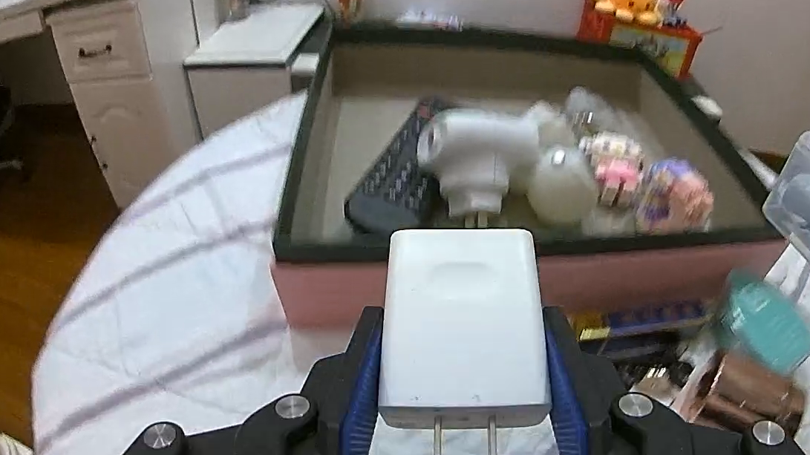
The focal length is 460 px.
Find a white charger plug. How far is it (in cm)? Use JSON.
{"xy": [462, 329], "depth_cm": 10.3}
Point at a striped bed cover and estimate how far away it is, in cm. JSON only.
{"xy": [188, 307], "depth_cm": 20.3}
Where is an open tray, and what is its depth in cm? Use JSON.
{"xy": [303, 159], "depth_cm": 23.4}
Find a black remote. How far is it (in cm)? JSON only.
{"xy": [396, 177], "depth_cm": 26.6}
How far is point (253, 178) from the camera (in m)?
0.281
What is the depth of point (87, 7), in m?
0.708
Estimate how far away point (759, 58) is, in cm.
140.3
